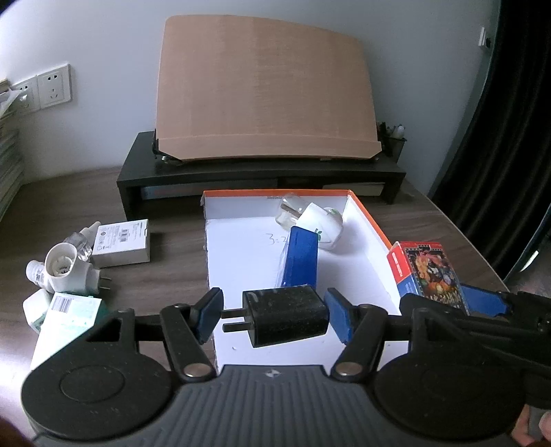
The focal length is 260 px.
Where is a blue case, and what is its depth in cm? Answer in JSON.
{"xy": [300, 259], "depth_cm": 25.7}
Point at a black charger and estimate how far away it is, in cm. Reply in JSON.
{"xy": [286, 316], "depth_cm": 12.6}
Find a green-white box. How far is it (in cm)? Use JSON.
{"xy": [65, 320], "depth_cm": 18.7}
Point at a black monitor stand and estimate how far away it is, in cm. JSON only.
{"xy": [261, 168], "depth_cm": 35.6}
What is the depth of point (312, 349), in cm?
24.4
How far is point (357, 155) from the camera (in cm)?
41.5
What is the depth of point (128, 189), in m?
0.314
